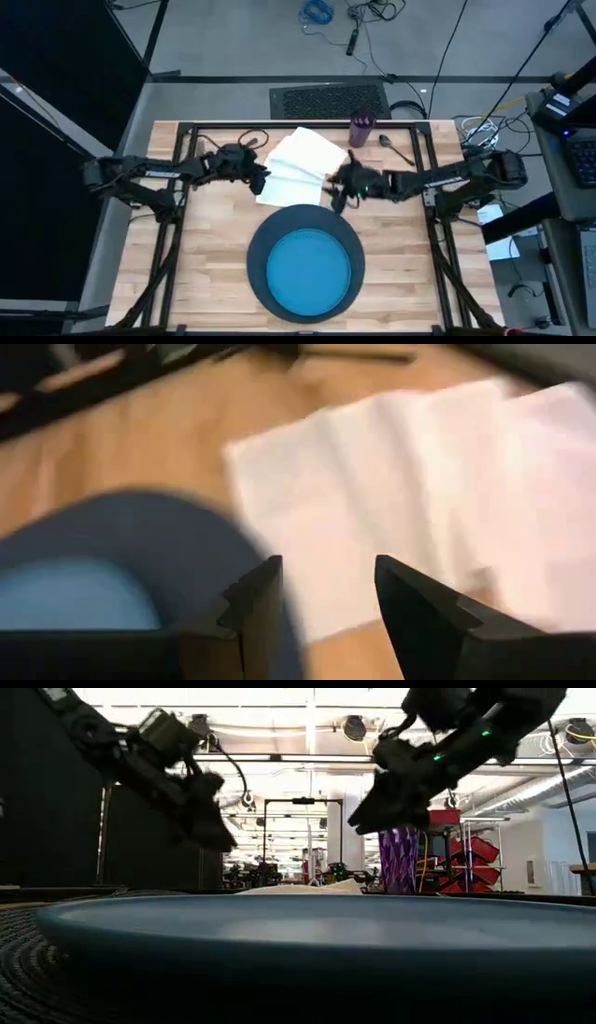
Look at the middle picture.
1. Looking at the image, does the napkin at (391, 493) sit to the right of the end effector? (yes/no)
yes
